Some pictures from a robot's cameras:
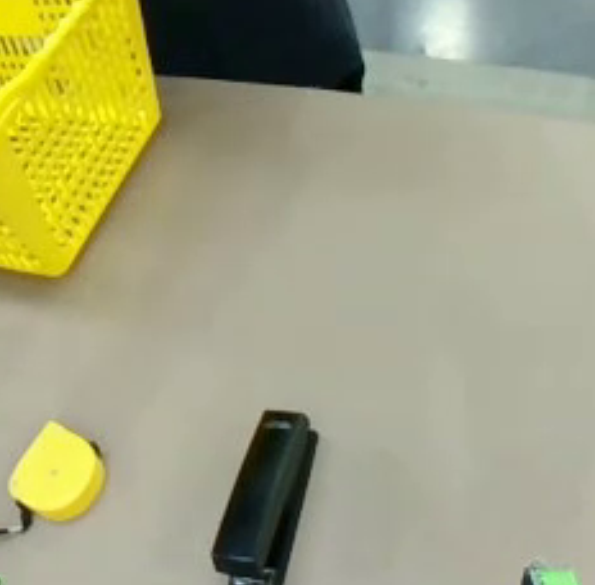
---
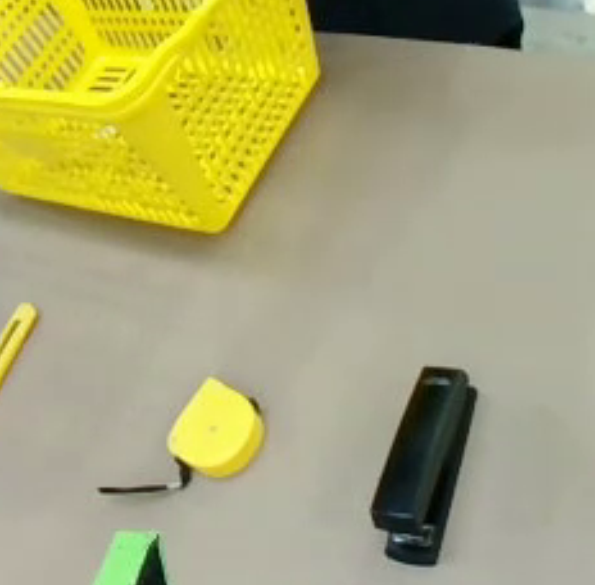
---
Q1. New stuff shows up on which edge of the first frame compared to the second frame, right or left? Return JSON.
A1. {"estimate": "right"}

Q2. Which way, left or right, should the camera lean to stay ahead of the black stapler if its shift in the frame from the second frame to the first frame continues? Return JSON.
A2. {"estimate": "left"}

